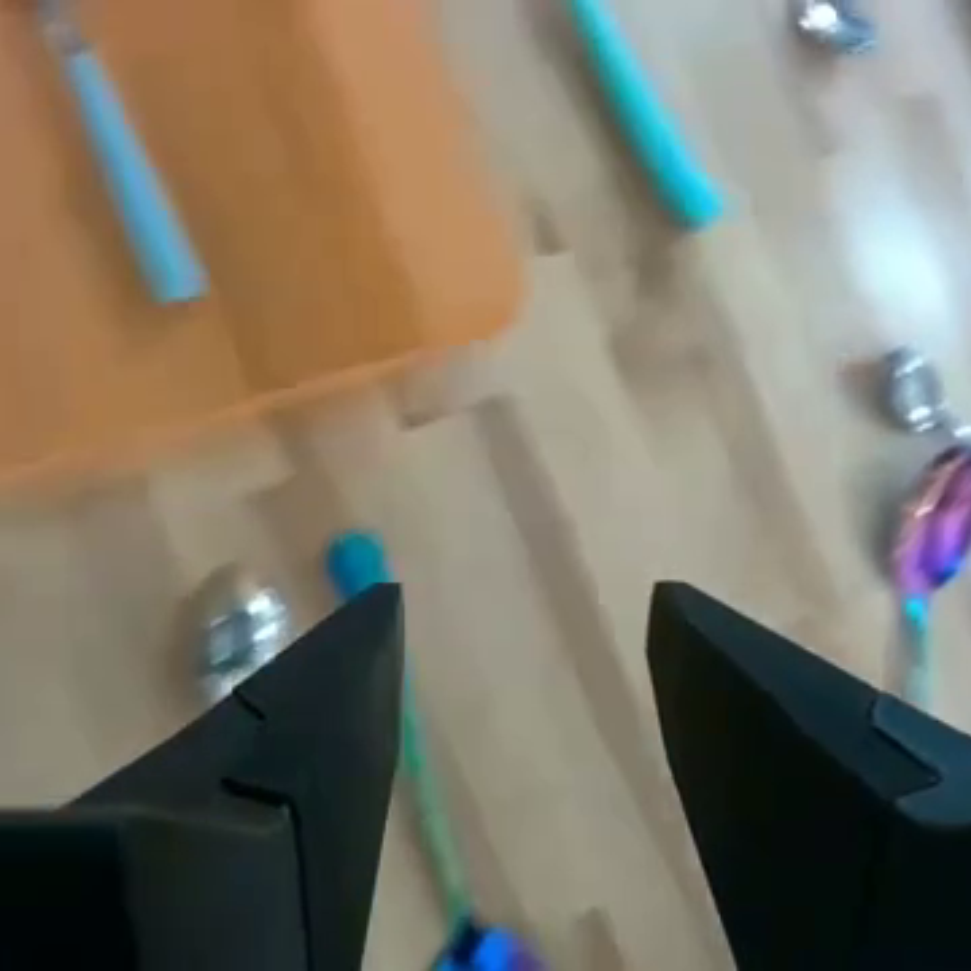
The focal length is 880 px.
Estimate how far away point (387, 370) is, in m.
0.31
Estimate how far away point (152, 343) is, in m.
0.29
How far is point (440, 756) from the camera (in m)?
0.30
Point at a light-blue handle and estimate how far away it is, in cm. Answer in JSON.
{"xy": [173, 271], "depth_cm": 28.8}
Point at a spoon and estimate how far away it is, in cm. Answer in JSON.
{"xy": [921, 414], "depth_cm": 37.9}
